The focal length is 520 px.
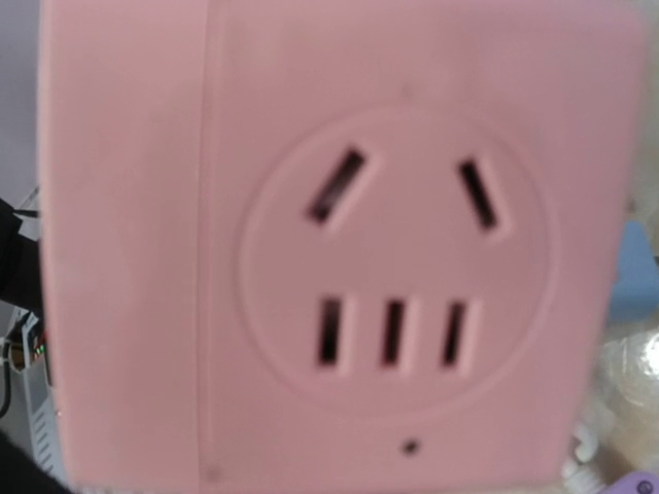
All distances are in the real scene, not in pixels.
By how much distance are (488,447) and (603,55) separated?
0.142 ft

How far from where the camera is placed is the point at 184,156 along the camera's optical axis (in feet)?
0.146

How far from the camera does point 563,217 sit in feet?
0.163

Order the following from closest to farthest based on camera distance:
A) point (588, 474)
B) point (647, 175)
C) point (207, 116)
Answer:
point (207, 116) → point (588, 474) → point (647, 175)

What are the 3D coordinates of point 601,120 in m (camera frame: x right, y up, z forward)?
(0.028, 0.013, 0.048)

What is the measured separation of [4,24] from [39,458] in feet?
1.473

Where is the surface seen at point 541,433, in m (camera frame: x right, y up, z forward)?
(0.025, -0.021, 0.056)

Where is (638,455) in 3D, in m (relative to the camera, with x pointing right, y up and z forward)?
(0.131, -0.087, 0.191)

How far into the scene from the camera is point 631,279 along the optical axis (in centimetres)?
19.2

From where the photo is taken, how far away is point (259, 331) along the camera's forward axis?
4.9 centimetres

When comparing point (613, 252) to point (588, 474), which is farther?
point (588, 474)

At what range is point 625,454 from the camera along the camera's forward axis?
19.4cm

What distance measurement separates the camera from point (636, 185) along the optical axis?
23.4cm

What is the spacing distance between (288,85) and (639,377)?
22.3 cm

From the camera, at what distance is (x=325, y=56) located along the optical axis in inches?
1.72

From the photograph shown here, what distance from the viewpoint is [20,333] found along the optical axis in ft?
1.691

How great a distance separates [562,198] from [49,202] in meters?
0.049

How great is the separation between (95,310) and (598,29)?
0.056 meters

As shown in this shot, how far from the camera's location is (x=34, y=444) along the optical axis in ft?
1.377

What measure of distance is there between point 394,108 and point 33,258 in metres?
0.471

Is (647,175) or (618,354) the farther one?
(647,175)

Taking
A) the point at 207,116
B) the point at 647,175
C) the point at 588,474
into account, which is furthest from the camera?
the point at 647,175

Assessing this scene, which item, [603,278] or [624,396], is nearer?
[603,278]
